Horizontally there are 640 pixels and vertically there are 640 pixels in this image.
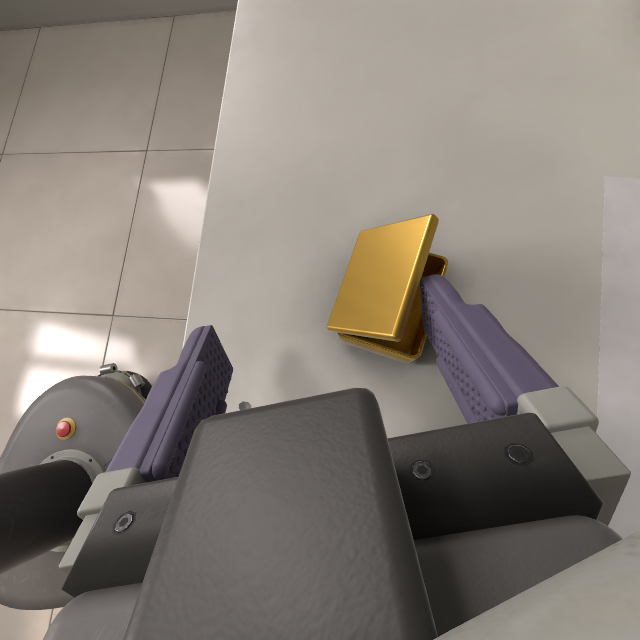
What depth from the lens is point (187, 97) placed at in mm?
1225

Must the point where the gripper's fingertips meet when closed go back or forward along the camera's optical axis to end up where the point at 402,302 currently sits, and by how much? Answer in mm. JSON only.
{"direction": "back", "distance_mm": 20}

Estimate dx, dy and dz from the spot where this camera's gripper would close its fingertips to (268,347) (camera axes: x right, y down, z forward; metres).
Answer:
(-0.033, 0.014, 0.057)

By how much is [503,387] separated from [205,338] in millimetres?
113

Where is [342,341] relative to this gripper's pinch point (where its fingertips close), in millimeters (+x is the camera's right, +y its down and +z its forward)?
(14, 10, 44)

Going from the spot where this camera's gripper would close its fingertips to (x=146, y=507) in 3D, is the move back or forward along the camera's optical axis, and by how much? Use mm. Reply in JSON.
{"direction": "back", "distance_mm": 88}

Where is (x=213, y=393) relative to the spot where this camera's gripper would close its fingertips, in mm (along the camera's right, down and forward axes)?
(-44, 28, -17)

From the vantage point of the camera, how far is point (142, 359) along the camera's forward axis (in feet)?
3.396

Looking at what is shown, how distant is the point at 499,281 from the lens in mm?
205

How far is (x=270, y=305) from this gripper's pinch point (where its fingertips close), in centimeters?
7.1

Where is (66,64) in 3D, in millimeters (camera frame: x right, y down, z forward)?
(-1009, -1017, 1339)

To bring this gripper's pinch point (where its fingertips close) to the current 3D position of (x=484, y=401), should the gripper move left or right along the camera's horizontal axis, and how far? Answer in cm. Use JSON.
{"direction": "right", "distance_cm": 4.4}

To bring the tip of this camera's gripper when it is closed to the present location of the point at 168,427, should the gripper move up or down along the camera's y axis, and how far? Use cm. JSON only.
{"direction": "down", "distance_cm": 3.0}

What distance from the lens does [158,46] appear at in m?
1.296

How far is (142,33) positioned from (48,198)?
0.750 meters

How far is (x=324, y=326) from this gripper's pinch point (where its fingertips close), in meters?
0.055

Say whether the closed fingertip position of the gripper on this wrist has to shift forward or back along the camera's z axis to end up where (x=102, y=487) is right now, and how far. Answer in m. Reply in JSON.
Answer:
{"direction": "back", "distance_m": 0.070}

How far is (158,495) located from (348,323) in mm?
107

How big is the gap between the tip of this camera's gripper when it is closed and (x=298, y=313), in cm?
6.1

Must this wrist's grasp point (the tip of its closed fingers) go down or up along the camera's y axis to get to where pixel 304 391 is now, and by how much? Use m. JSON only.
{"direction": "down", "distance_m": 0.041}
